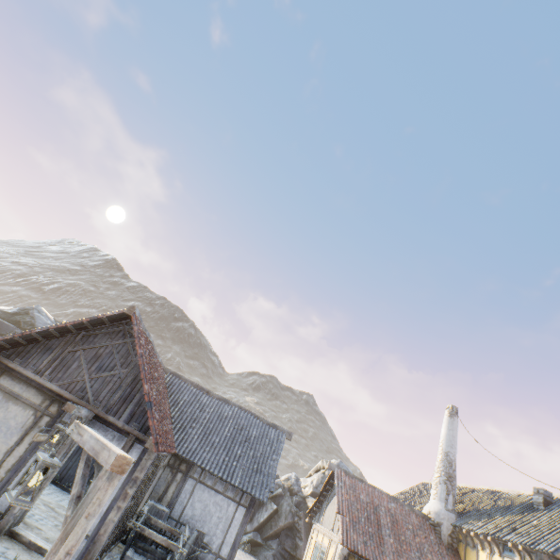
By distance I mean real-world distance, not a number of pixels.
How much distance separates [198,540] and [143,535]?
2.20m

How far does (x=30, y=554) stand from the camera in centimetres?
704

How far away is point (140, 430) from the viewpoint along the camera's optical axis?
870 centimetres

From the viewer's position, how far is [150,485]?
1099cm

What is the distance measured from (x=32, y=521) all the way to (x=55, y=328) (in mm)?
5422

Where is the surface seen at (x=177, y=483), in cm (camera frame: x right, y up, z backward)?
(-435, -862, -1277)

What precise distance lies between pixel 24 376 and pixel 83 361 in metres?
1.66

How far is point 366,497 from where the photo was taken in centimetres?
1554

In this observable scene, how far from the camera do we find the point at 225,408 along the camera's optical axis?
15682mm

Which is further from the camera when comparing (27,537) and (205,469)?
(205,469)

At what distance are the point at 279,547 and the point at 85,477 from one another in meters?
21.4

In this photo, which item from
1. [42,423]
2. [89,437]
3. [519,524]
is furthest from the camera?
[519,524]

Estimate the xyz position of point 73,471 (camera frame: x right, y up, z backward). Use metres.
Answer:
(-8.63, -8.01, -12.49)

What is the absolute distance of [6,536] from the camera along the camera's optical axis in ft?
23.6

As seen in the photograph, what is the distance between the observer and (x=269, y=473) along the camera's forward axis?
532 inches

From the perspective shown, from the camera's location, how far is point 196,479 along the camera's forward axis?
42.4 feet

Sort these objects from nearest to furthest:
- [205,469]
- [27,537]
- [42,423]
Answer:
[27,537]
[42,423]
[205,469]

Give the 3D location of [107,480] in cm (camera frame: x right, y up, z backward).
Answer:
(-201, -234, -351)

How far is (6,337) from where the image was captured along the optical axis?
8567mm

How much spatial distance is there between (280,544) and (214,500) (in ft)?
35.0

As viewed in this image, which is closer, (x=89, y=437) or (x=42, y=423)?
(x=89, y=437)

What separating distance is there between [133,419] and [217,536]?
7353 mm

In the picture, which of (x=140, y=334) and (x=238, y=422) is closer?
(x=140, y=334)
